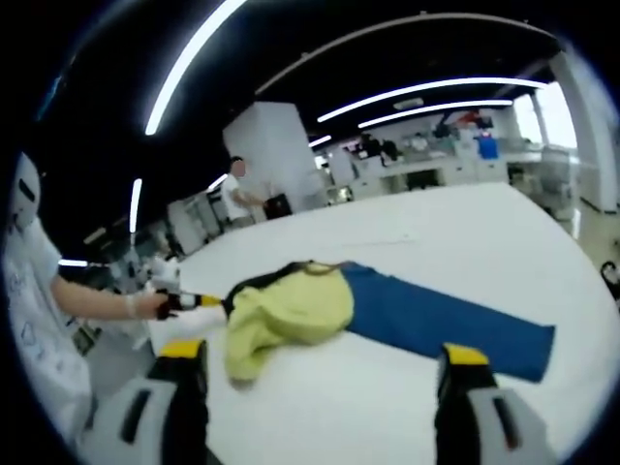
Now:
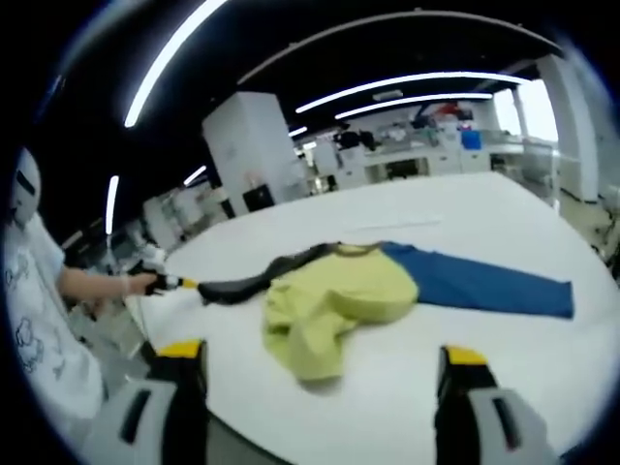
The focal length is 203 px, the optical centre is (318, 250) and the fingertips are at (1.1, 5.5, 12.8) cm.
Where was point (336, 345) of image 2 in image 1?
[255, 355]
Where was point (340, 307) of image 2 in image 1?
[270, 323]
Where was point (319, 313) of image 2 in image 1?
[245, 325]
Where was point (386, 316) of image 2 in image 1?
[308, 339]
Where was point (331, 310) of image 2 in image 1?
[262, 324]
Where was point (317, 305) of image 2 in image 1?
[245, 317]
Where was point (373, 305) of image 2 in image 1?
[296, 326]
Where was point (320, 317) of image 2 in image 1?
[245, 329]
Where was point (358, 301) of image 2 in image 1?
[284, 320]
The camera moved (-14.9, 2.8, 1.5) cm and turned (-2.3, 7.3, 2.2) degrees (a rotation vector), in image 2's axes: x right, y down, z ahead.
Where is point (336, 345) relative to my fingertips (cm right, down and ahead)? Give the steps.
In image 1: (255, 355)
Lens distortion: too large to triangulate
Estimated depth ≈ 23.9 cm
Right of the camera ≈ 2.2 cm
Down from the camera ≈ 12.1 cm
Offset = (right, down, depth) - fingertips = (2.2, 12.1, 23.9) - (1.1, 5.5, 12.8) = (1.1, 6.6, 11.1) cm
Would the fingertips close on that exact spot? no
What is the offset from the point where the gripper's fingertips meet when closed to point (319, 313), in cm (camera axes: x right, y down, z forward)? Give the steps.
In image 1: (245, 325)
Lens distortion: too large to triangulate
Estimated depth ≈ 26.3 cm
Right of the camera ≈ 0.0 cm
Down from the camera ≈ 8.5 cm
Offset = (right, down, depth) - fingertips = (0.0, 8.5, 26.3) - (1.1, 5.5, 12.8) = (-1.1, 3.0, 13.5) cm
Would the fingertips close on that exact spot? no
